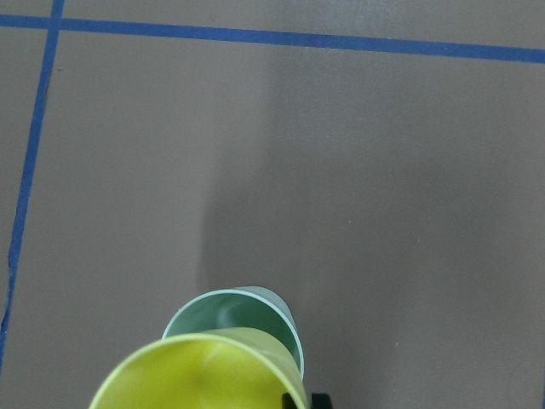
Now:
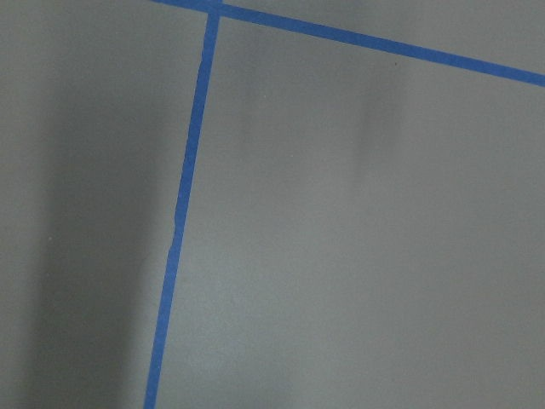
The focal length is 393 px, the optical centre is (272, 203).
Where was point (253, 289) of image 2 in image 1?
out of view
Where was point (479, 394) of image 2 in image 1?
out of view
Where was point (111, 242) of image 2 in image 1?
[471, 346]
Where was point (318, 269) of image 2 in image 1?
out of view
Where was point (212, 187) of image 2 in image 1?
out of view
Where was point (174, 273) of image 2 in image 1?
out of view
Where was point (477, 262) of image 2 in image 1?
out of view
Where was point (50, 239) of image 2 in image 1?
[397, 343]
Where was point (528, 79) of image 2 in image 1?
out of view
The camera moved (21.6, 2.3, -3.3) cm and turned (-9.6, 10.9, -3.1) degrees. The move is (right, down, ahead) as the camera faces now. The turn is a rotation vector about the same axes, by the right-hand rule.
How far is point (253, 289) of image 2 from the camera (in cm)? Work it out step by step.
Match in image 1: out of view, so can't triangulate
Depth ~ 35.1 cm
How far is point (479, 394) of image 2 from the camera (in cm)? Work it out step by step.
Match in image 1: out of view, so can't triangulate
Depth ~ 37.9 cm
